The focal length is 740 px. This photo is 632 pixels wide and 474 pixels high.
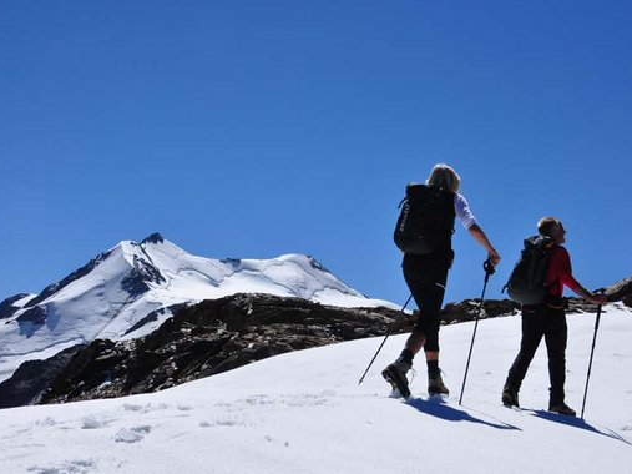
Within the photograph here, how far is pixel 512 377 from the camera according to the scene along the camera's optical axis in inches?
328

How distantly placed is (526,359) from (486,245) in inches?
68.8

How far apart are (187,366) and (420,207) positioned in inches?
658

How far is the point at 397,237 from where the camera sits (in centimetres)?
763

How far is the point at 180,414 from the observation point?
5537mm

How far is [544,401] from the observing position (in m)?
9.21

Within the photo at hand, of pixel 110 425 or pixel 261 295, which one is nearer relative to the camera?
pixel 110 425

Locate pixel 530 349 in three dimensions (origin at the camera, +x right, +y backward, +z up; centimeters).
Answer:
(247, -862, -130)

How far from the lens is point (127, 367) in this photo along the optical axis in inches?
1090

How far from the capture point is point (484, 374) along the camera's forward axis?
35.7 ft

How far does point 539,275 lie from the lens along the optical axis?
8.44 metres

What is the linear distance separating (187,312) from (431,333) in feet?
105

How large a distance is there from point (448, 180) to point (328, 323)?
70.1ft

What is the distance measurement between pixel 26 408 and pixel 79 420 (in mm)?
2110

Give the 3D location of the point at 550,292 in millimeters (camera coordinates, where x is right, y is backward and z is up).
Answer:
(2652, -8484, -628)

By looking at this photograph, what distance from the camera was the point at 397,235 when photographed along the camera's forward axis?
7.63 metres

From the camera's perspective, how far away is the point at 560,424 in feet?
22.6

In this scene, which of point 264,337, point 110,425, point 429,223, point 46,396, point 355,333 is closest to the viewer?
point 110,425

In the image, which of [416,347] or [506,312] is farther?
[506,312]

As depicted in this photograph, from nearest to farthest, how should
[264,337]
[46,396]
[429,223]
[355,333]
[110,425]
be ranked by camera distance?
[110,425], [429,223], [264,337], [355,333], [46,396]

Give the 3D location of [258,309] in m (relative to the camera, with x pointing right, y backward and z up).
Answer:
(-2.44, -31.59, -3.10)

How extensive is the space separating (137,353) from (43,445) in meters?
26.4

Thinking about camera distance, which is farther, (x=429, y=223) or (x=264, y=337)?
(x=264, y=337)
